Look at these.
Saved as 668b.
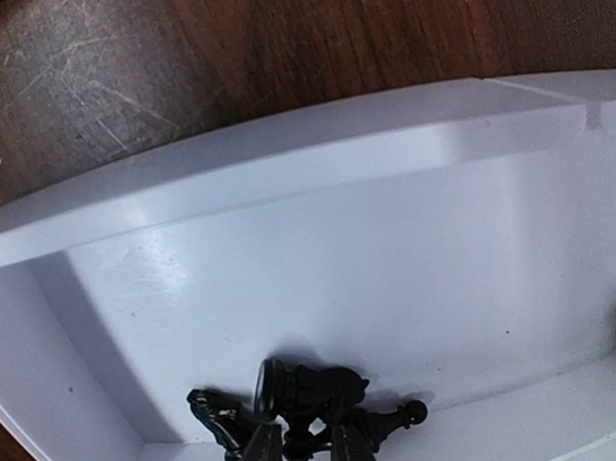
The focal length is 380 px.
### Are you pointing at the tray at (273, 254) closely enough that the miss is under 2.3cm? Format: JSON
{"value": false}

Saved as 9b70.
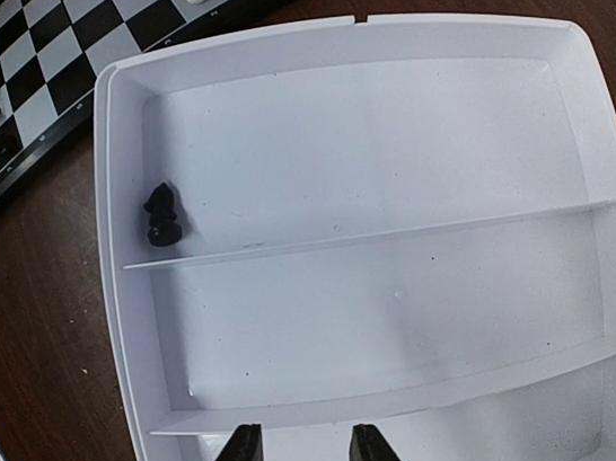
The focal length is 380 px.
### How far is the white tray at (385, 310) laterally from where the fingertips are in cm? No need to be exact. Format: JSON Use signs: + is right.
{"right_cm": 4}

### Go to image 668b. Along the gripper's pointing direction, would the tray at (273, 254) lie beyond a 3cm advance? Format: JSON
{"value": false}

